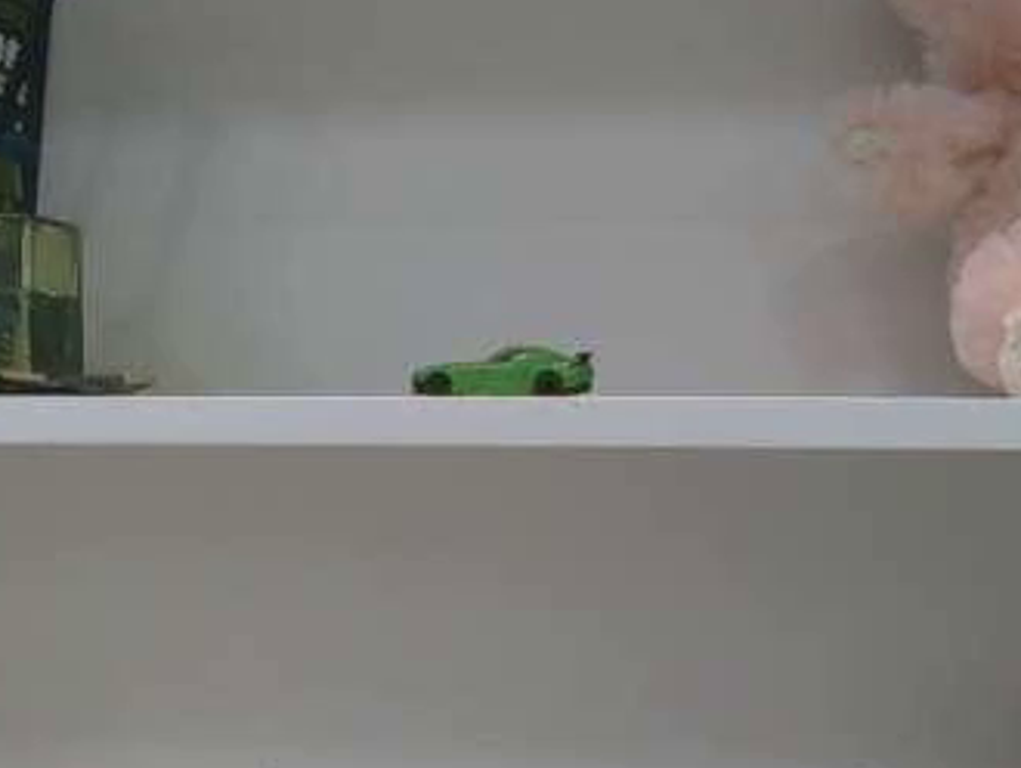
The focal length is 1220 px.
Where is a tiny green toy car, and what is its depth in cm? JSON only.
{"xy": [508, 370], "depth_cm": 53.8}
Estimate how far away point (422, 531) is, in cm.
69.9
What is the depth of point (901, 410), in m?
0.43
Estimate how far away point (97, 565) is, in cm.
72.3
